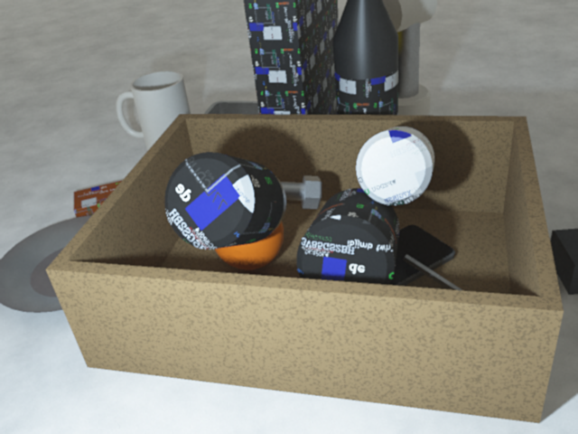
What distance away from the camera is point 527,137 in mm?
602

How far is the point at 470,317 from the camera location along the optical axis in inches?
16.75

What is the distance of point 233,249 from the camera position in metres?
0.618

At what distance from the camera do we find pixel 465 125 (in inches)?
25.52

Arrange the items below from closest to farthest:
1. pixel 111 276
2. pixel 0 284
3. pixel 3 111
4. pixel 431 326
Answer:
1. pixel 431 326
2. pixel 111 276
3. pixel 0 284
4. pixel 3 111

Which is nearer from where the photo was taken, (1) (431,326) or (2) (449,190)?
(1) (431,326)

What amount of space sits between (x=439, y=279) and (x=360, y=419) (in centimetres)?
17.5

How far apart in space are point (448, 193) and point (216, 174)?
31.9 centimetres

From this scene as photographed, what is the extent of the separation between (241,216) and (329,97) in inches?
14.60

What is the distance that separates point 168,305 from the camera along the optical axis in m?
0.492

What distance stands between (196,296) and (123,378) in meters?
0.139

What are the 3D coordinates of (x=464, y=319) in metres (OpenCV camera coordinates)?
(0.125, 0.073, 0.428)

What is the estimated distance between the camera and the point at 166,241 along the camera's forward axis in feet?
2.268

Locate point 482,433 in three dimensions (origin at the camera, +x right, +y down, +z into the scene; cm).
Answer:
(15.1, 16.9, 46.9)

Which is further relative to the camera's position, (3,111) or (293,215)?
(3,111)

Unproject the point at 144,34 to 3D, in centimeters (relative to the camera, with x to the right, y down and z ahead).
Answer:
(-34.6, -43.8, 144.4)

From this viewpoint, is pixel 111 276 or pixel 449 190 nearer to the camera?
pixel 111 276

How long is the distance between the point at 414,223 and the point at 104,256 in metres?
0.348

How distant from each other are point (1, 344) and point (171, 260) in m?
0.192

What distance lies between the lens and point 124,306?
505 mm

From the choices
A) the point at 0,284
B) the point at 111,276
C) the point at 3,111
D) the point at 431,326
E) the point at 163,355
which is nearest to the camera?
the point at 431,326

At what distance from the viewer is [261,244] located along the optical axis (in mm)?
616

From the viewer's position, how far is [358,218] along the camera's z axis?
0.501 meters
